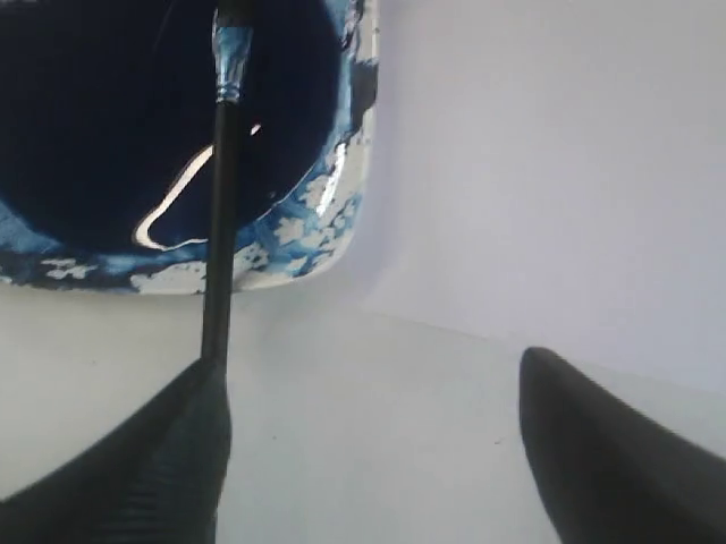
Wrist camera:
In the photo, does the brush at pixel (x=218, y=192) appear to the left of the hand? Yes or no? Yes
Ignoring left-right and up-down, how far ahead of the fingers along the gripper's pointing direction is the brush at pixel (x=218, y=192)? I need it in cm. Approximately 16.6 cm.
